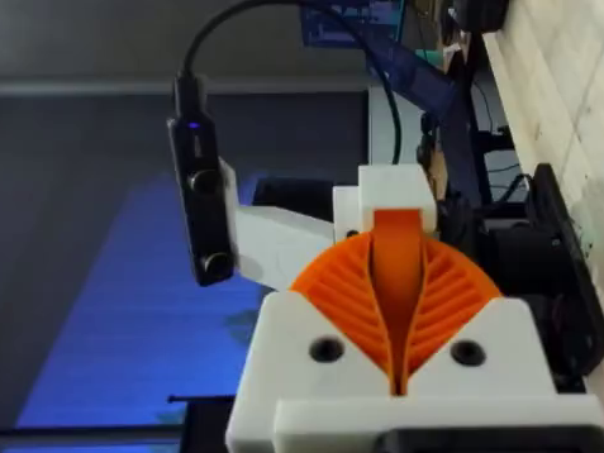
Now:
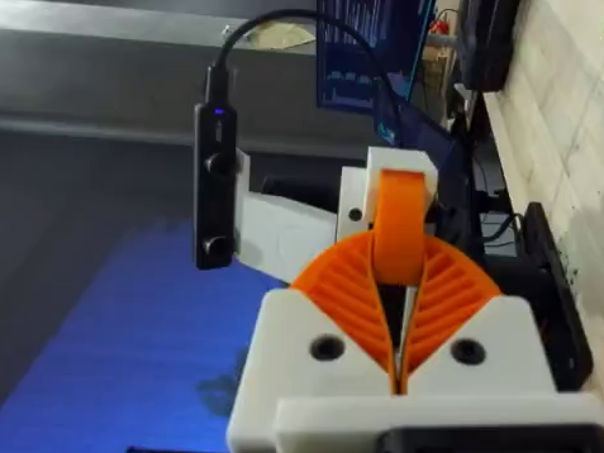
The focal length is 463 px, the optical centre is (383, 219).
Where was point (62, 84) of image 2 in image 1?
[34, 44]
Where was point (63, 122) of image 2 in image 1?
[44, 84]
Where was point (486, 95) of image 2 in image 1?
[485, 35]
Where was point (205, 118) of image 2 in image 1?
[180, 133]
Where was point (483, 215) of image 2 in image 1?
[487, 154]
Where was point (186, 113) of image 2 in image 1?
[169, 62]
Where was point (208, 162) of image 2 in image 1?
[191, 180]
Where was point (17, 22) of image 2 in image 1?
out of view
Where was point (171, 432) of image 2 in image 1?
[205, 378]
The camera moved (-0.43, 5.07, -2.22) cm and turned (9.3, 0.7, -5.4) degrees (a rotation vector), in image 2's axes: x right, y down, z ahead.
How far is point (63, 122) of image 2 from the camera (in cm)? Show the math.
In image 1: (44, 84)
Lens distortion: small
Corrected for the turn = (44, 84) rotated by (-9.3, -0.7, 5.4) degrees = (59, 131)
Parallax in y = 131 - 122 = 9 px, too small to triangulate
Estimated depth ≈ 216.6 cm
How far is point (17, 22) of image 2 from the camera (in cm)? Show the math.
In image 1: out of view, so can't triangulate
Estimated depth ≈ 182.5 cm
